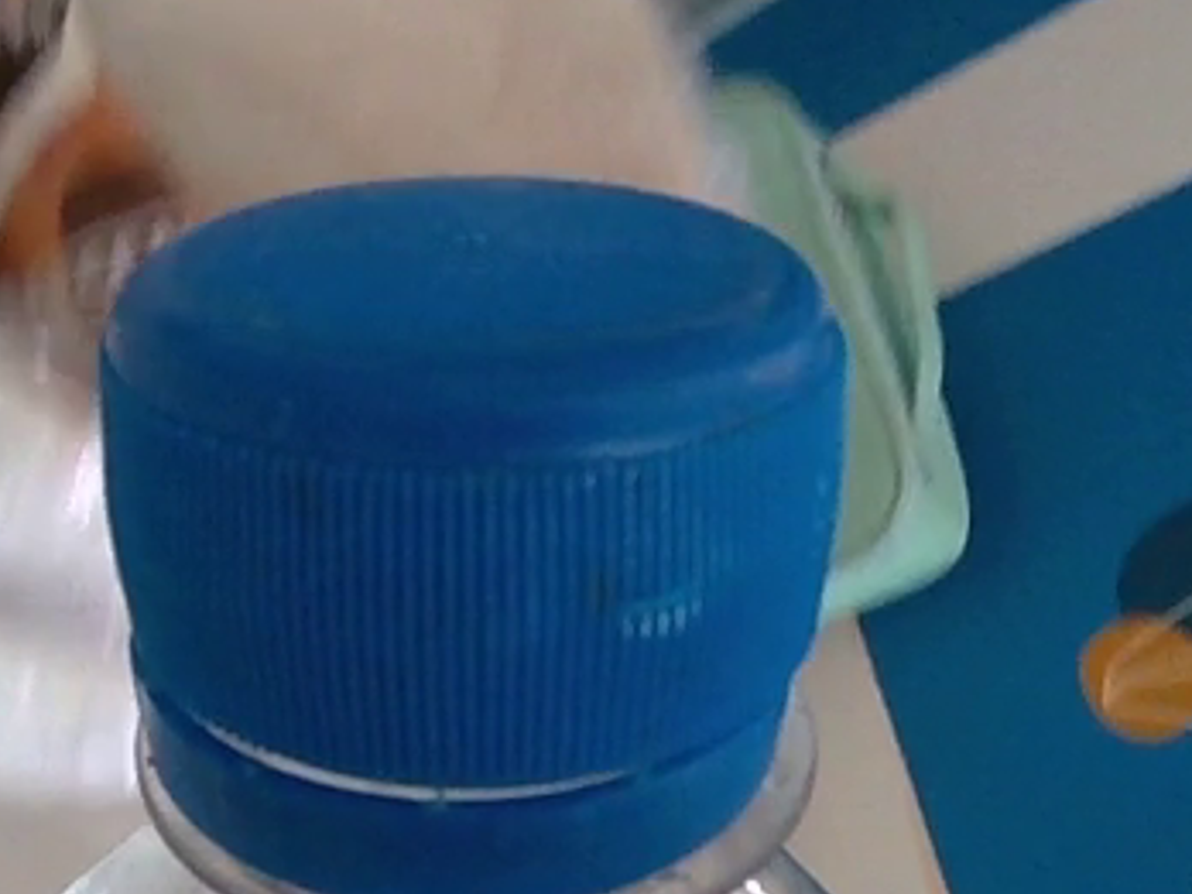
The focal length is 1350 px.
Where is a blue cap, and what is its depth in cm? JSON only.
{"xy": [477, 453], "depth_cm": 6.6}
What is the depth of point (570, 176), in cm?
31.6
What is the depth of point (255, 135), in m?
0.360
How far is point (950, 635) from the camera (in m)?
0.736
